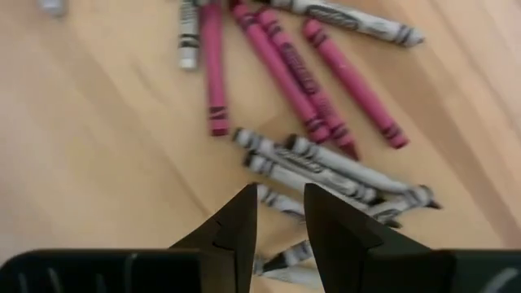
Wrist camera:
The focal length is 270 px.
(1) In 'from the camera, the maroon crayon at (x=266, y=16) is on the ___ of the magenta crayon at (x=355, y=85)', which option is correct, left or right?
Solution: Left
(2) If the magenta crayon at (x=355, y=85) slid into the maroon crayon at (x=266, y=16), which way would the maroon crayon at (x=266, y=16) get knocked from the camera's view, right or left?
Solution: Left
